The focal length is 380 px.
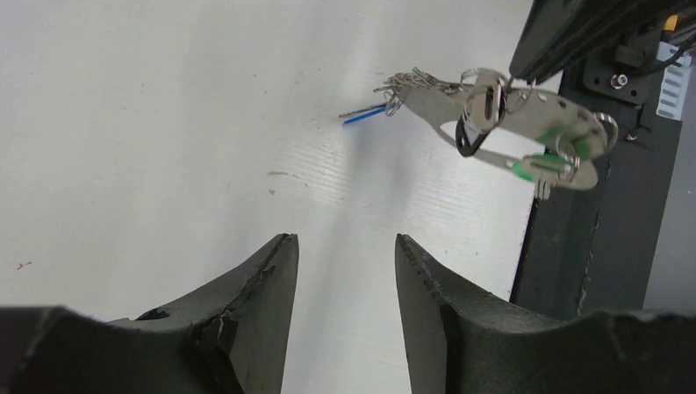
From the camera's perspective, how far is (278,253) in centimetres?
11.8

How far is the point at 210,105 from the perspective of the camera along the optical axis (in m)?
0.323

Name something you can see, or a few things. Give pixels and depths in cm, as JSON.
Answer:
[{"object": "black key", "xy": [466, 143], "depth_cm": 19.1}, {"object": "blue key", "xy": [365, 115], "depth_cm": 33.7}]

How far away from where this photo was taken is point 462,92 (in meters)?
0.179

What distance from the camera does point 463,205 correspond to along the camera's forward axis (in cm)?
34.5

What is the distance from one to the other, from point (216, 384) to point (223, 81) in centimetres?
30.4

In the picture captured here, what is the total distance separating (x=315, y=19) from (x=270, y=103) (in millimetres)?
84

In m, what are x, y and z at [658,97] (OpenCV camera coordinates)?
(0.305, -0.097, 0.369)

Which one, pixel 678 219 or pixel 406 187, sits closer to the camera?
pixel 406 187

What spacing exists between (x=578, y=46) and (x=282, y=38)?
257 millimetres

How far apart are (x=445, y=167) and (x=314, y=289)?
159 mm

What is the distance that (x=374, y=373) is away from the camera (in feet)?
1.096

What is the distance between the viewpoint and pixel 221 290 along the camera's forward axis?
8.8 centimetres

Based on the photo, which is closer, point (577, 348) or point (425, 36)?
point (577, 348)

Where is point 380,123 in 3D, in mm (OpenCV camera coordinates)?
(29, -65, 339)

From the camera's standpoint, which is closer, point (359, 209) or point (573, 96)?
point (359, 209)

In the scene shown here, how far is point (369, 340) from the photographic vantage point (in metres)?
0.334

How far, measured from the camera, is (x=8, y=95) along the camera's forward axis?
30.6 centimetres
